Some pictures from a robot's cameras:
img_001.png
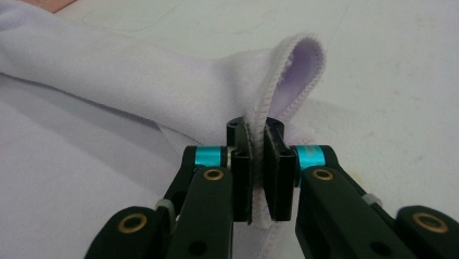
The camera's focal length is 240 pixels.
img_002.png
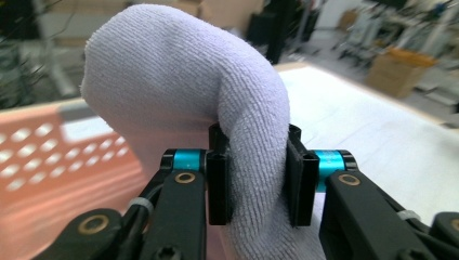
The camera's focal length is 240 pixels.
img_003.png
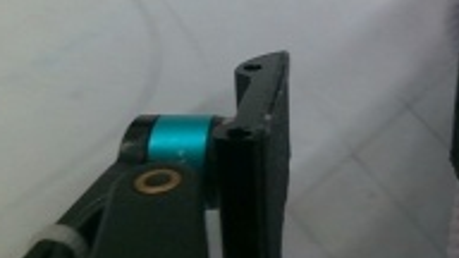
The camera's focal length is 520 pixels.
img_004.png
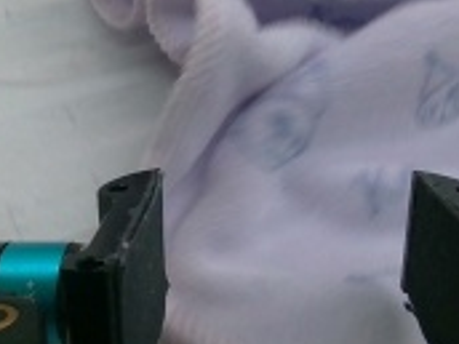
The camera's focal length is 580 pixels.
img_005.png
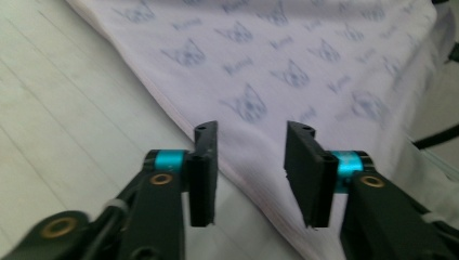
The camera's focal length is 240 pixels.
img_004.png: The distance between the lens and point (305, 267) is 0.11 m.
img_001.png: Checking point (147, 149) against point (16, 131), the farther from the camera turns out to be point (16, 131).
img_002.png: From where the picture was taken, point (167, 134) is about 0.11 m away.
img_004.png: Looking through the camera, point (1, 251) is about 0.08 m away.
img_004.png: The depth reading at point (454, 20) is 0.16 m.
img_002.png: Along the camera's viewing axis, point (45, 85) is 1.50 m out.
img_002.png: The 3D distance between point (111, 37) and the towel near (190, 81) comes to 0.03 m.
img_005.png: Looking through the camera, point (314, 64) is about 0.19 m away.
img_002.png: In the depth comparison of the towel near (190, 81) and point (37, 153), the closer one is the towel near (190, 81).
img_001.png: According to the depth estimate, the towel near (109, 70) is 0.19 m from the camera.
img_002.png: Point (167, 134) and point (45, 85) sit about 1.83 m from each other.
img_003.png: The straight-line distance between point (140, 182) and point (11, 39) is 0.07 m.
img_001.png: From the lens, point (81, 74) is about 0.19 m away.
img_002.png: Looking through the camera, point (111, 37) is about 0.08 m away.
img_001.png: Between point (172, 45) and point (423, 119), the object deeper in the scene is point (172, 45).
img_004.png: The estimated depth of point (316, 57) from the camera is 0.15 m.
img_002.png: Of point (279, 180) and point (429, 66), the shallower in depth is point (279, 180).
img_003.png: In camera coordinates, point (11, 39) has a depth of 0.12 m.
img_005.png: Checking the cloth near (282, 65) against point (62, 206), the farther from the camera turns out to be the cloth near (282, 65).
